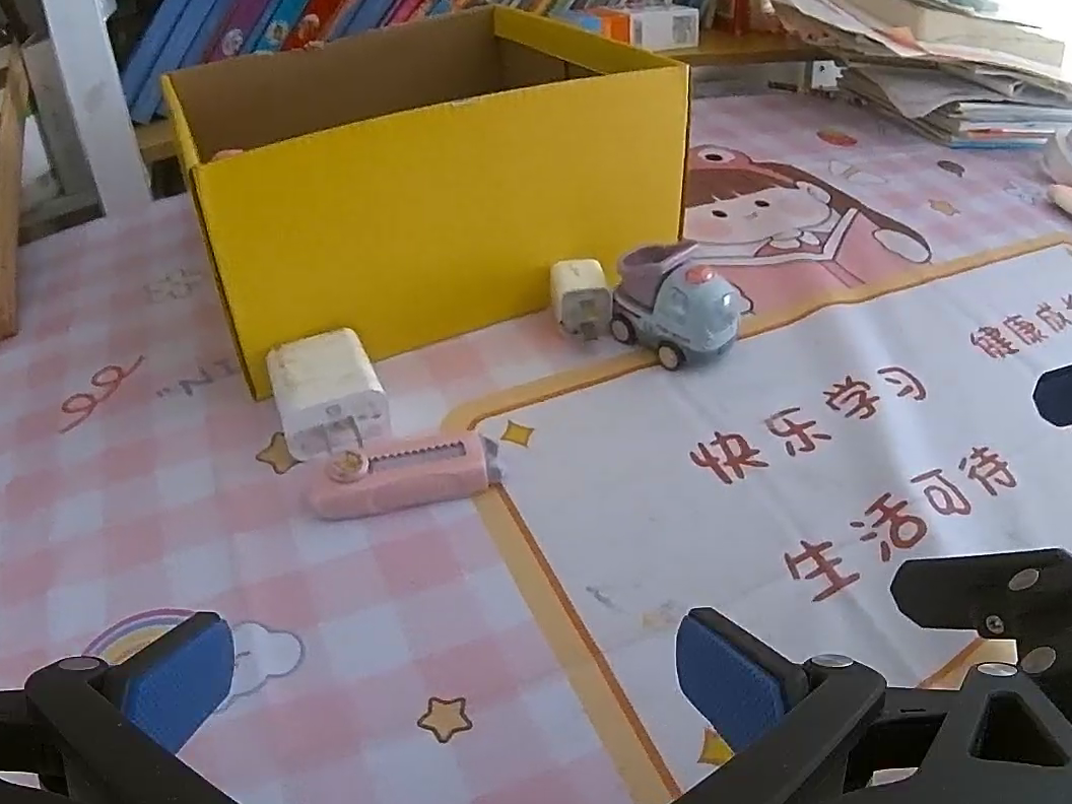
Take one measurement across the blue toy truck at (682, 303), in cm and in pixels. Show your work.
Real span: about 6.5 cm
Edges: (616, 264), (737, 336)
Apparent span = sqrt((737 - 616)^2 + (336 - 264)^2) = 141 px
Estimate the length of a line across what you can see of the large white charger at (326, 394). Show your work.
Real span: about 4.3 cm
Edges: (277, 409), (379, 379)
Apparent span = sqrt((379 - 277)^2 + (409 - 379)^2) = 106 px
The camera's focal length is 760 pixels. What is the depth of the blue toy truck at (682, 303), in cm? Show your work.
Depth = focal length * real span / apparent span = 760 * 6.5 / 141 = 35.0 cm
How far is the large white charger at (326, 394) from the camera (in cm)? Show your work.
Depth = focal length * real span / apparent span = 760 * 4.3 / 106 = 30.8 cm
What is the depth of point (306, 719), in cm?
22.4
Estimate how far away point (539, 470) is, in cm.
29.7
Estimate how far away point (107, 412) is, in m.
0.351
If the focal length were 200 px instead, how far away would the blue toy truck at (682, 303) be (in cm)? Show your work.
Depth = focal length * real span / apparent span = 200 * 6.5 / 141 = 9.2 cm
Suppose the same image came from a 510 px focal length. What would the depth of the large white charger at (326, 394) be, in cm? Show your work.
Depth = focal length * real span / apparent span = 510 * 4.3 / 106 = 20.7 cm
